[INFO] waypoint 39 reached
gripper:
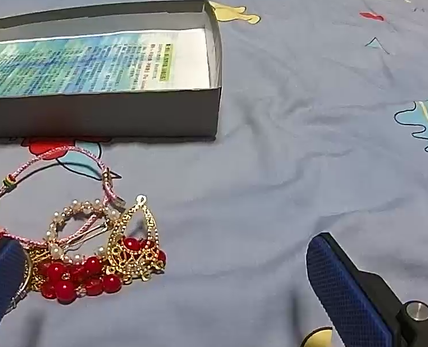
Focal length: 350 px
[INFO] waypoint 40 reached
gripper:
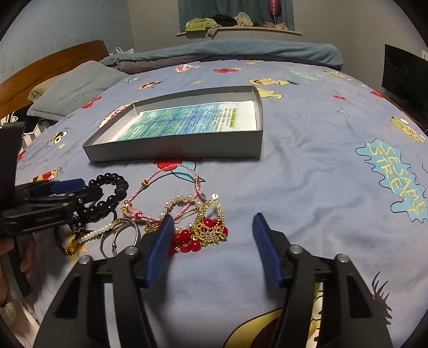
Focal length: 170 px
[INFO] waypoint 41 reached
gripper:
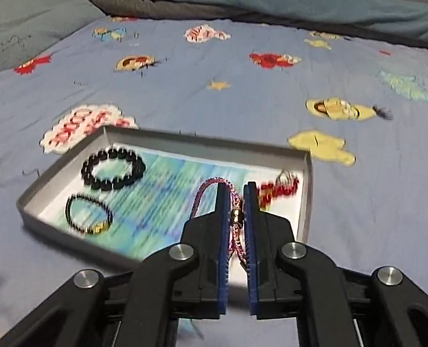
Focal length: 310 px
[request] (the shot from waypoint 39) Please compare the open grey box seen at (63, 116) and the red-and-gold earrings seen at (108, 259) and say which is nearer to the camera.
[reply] The red-and-gold earrings.
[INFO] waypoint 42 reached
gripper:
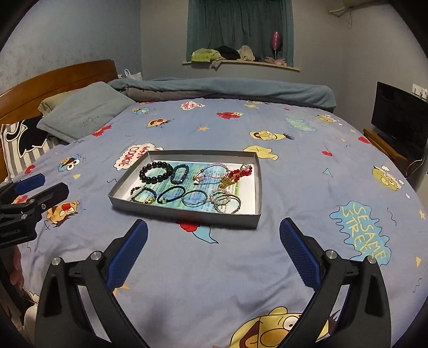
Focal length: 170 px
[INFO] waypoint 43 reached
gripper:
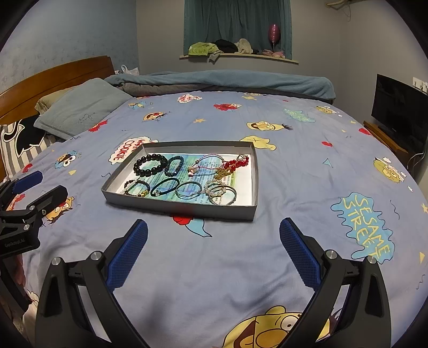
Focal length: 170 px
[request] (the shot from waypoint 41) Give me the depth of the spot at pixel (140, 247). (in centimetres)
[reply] 29.4 cm.
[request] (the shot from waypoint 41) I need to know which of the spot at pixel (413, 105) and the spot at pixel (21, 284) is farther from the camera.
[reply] The spot at pixel (413, 105).
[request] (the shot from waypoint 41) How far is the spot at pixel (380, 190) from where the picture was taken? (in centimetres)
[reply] 33.5 cm.
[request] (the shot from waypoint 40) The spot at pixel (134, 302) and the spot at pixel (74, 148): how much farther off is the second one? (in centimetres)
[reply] 26.6 cm.
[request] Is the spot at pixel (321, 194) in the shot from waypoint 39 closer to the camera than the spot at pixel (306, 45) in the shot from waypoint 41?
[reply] Yes.
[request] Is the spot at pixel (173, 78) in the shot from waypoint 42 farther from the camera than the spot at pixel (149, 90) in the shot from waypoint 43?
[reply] Yes.
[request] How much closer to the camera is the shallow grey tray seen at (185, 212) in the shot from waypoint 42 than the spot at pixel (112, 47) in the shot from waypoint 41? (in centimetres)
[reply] 54.0 cm.
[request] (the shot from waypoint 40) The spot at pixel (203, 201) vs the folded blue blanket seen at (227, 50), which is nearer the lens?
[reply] The spot at pixel (203, 201).
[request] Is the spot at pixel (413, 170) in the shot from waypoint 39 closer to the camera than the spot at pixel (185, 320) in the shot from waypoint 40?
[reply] No.
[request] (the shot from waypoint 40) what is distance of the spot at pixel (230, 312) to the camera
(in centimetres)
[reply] 7.8 cm.
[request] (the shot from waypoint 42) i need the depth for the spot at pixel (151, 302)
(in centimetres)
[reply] 15.4 cm.
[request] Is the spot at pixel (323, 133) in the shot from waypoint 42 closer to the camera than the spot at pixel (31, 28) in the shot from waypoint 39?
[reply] No.
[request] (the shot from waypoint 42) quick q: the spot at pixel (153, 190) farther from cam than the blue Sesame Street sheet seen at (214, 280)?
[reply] Yes.
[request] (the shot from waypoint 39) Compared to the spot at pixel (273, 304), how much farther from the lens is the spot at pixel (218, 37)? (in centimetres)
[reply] 12.9 cm.
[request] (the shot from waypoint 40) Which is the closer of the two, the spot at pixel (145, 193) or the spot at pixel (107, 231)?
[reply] The spot at pixel (107, 231).
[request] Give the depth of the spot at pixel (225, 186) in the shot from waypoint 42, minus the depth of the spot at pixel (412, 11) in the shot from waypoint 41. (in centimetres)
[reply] -49.0 cm.
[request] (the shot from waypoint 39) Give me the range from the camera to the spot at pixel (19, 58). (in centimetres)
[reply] 31.9 cm.
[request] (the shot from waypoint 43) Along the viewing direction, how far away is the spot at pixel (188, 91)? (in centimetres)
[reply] 106.0 cm.
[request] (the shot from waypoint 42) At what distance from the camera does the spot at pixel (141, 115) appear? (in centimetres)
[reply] 82.7 cm.
